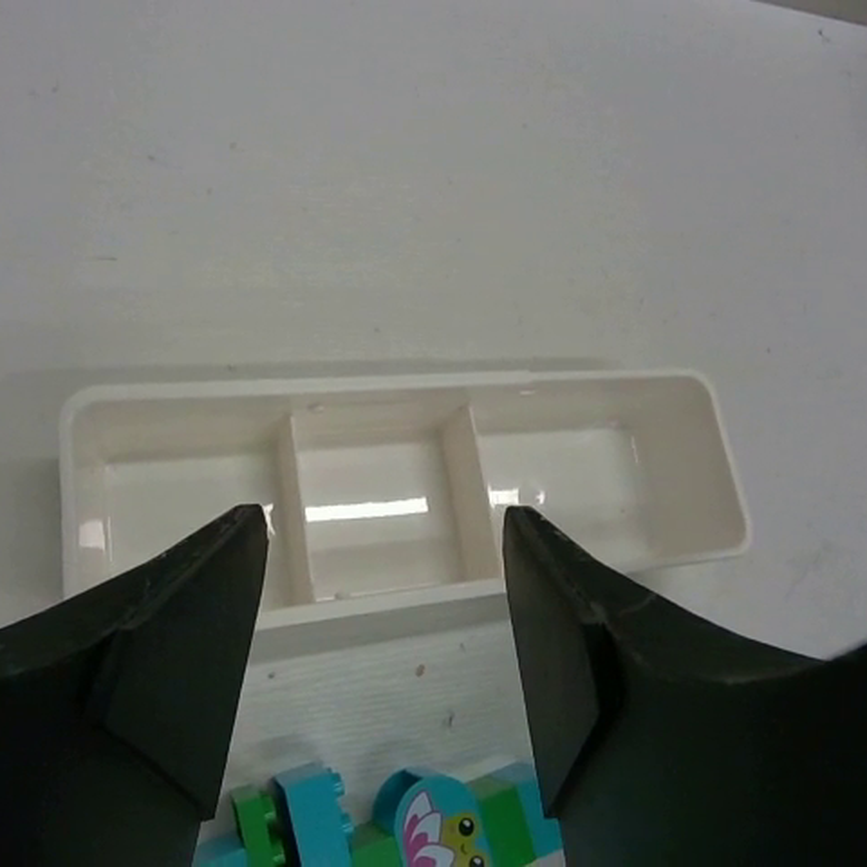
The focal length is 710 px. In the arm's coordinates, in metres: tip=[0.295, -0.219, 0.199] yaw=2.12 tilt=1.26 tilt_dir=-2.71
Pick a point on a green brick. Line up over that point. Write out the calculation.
Green brick: pixel (503, 820)
Where the gripper would land: (294, 601)
Error right in the image ≈ 0.099 m
Error up in the image ≈ -0.084 m
Image right, in the arm's axes = (cos(yaw), sin(yaw)) = (cos(2.12), sin(2.12)) = (-0.522, 0.853)
Image up, in the arm's axes = (-sin(yaw), cos(yaw)) = (-0.853, -0.522)
Move = error right * image right + error up * image up = 0.099 * (-0.522, 0.853) + (-0.084) * (-0.853, -0.522) = (0.020, 0.128) m
Target = tip + move = (0.295, -0.219) + (0.020, 0.128) = (0.315, -0.091) m
Length of the move = sqrt(0.020^2 + 0.128^2) = 0.130 m
Lined up already (within 0.02 m)? 0.130 >= 0.02, so no
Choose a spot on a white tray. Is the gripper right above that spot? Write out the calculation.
White tray: pixel (383, 477)
Where the gripper would land: (294, 601)
Error right in the image ≈ 0.049 m
Error up in the image ≈ 0.071 m
Image right, in the arm's axes = (cos(yaw), sin(yaw)) = (cos(2.12), sin(2.12)) = (-0.522, 0.853)
Image up, in the arm's axes = (-sin(yaw), cos(yaw)) = (-0.853, -0.522)
Move = error right * image right + error up * image up = 0.049 * (-0.522, 0.853) + 0.071 * (-0.853, -0.522) = (-0.086, 0.005) m
Target = tip + move = (0.295, -0.219) + (-0.086, 0.005) = (0.209, -0.214) m
Length of the move = sqrt((-0.086)^2 + 0.005^2) = 0.086 m
Lined up (within 0.02 m)? 0.086 >= 0.02, so no
